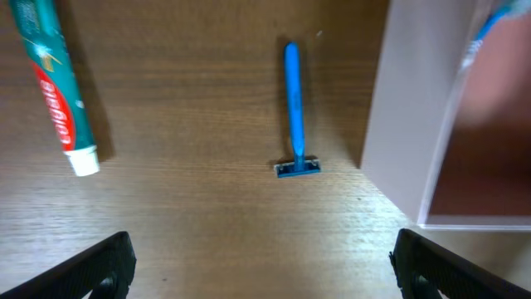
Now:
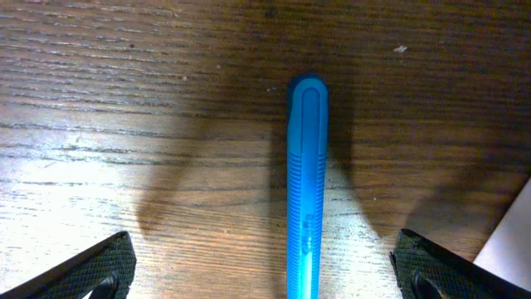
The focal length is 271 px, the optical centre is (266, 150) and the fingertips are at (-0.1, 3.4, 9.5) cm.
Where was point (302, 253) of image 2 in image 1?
[295, 111]
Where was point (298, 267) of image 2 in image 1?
[294, 119]
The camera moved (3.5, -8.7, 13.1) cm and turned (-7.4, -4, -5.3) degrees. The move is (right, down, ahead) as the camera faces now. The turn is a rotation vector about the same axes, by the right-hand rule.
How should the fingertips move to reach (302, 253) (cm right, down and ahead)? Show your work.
Same point in image 1: (295, 111)
Lens distortion: small
Corrected for the turn = (295, 111) rotated by (7.4, 4, 5.3) degrees = (321, 78)
Disparity in y = 78 - 253 = -175 px
Pixels from centre = 78 - 150 = -72 px
Depth = (focal length * move down - pixels from centre * move ahead) / disparity = (271 * (-8.7) - (-72) * 13.1) / (-175) = (-2357.7 - (-943.2)) / (-175) = -1414.5 / (-175) = 8.1 cm
Right of the camera = (x - centre x) * depth / focal length = (302 - 266) * 8.1 / 271 = 1.1 cm
Down from the camera = (y - centre y) * depth / focal length = (253 - 150) * 8.1 / 271 = 3.1 cm
From the fingertips = (right, down, depth) - fingertips = (1.1, 3.1, 8.1) - (-0.1, 3.4, 9.5) = (1.2, -0.3, -1.4) cm
Between the fingers? yes
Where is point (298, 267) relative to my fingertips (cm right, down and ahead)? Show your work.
Same point in image 1: (294, 119)
Lens distortion: small
Corrected for the turn = (294, 119) rotated by (7.4, 4, 5.3) degrees = (319, 86)
Disparity in y = 86 - 267 = -181 px
Pixels from centre = 86 - 150 = -64 px
Depth = (focal length * move down - pixels from centre * move ahead) / disparity = (271 * (-8.7) - (-64) * 13.1) / (-181) = (-2357.7 - (-838.4)) / (-181) = -1519.3 / (-181) = 8.4 cm
Right of the camera = (x - centre x) * depth / focal length = (298 - 266) * 8.4 / 271 = 1.0 cm
Down from the camera = (y - centre y) * depth / focal length = (267 - 150) * 8.4 / 271 = 3.6 cm
From the fingertips = (right, down, depth) - fingertips = (1.0, 3.6, 8.4) - (-0.1, 3.4, 9.5) = (1.1, 0.2, -1.1) cm
Between the fingers? yes
